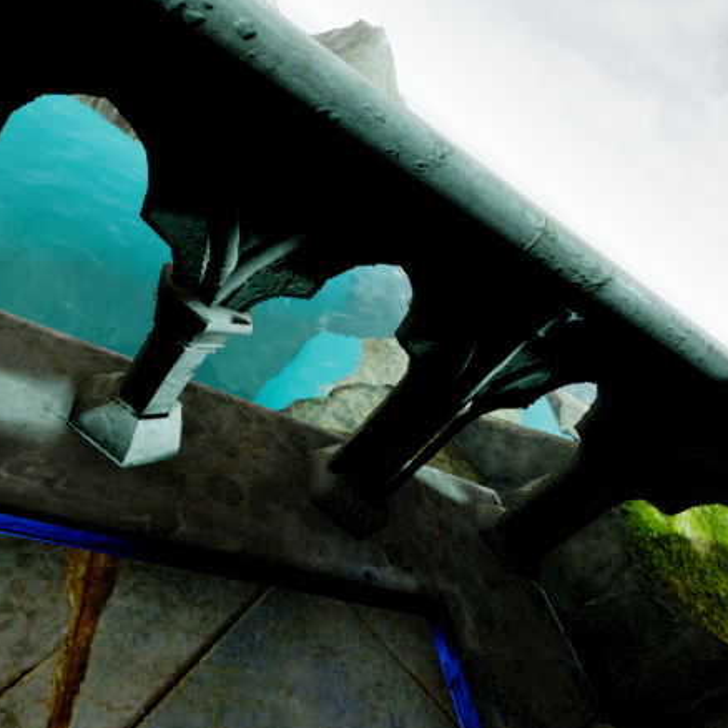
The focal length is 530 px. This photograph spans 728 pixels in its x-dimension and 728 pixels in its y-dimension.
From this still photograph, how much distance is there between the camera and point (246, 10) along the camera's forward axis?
921 millimetres

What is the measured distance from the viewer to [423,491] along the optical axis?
102 inches

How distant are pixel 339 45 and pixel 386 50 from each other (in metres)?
3.28

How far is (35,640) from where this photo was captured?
1282 mm

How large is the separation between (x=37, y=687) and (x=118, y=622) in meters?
0.23

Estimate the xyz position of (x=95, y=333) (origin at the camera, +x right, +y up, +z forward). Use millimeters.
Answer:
(-10167, 1193, 19218)

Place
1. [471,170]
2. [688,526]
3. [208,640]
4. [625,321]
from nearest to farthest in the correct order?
[471,170] < [208,640] < [625,321] < [688,526]

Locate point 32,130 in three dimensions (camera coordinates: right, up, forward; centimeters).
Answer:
(-1169, 822, 1707)

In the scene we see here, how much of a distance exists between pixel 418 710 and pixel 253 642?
0.63 m

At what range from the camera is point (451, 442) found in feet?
22.8

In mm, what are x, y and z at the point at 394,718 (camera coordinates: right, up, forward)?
(84, -1102, 1801)

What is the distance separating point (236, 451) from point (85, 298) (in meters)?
19.7

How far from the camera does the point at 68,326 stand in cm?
1864

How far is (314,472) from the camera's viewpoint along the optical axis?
2.13m

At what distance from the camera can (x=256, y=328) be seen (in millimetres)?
23915

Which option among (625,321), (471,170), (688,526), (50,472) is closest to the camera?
(471,170)

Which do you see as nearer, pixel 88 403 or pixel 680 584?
pixel 88 403

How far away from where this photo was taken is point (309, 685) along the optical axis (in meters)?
1.68

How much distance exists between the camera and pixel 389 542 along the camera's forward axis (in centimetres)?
218

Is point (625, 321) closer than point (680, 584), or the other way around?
point (625, 321)

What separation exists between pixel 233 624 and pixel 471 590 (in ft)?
3.45

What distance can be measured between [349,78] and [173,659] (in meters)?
1.52

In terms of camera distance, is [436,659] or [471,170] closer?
[471,170]
